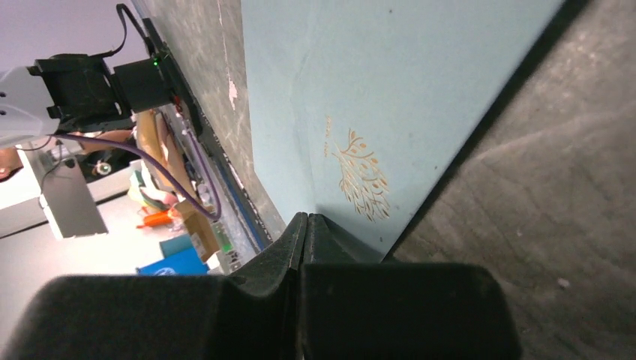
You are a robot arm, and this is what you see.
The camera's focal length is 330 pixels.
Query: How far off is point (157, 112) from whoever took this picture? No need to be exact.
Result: Roughly 74 centimetres from the viewpoint.
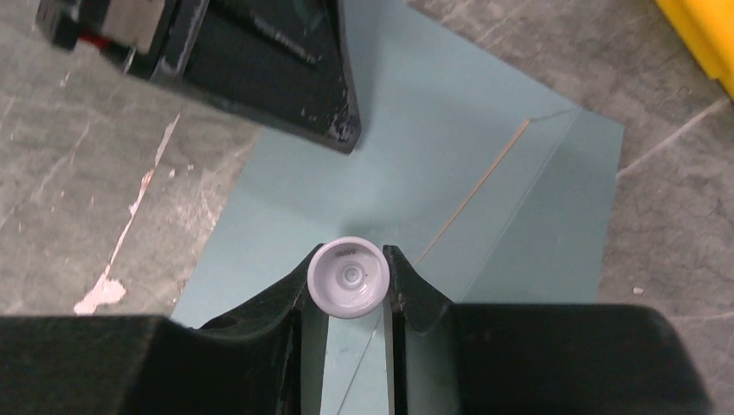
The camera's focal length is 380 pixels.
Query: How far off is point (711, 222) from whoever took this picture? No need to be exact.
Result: Roughly 16 centimetres from the viewpoint.
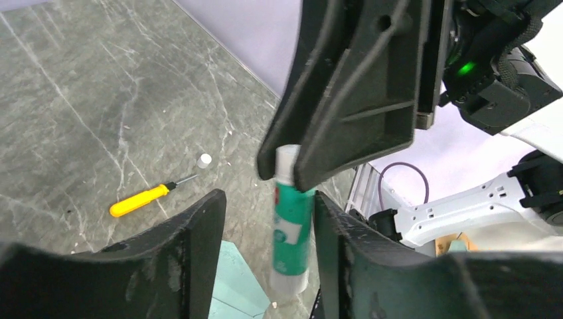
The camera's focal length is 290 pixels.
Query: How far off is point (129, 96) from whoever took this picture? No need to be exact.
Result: Roughly 50 centimetres from the viewpoint.
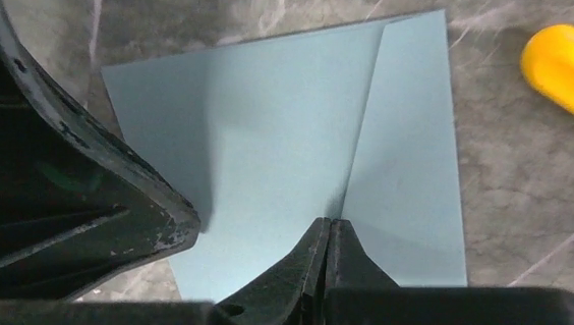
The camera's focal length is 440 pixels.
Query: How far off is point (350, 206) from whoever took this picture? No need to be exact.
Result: Roughly 15 centimetres from the viewpoint.
